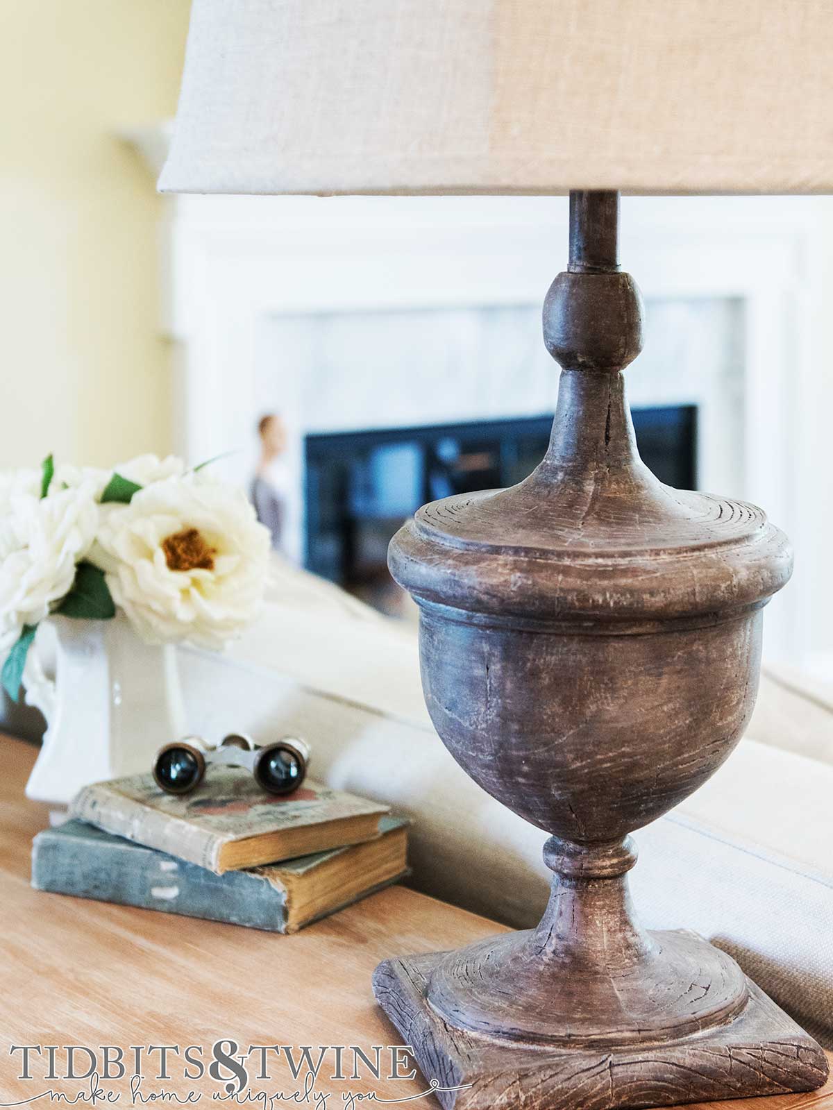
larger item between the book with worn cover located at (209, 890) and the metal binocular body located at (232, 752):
the book with worn cover
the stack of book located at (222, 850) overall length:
21 cm
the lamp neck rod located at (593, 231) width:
2 cm
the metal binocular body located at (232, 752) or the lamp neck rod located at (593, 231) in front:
the lamp neck rod
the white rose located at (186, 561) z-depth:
120 cm
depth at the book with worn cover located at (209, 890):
111 cm
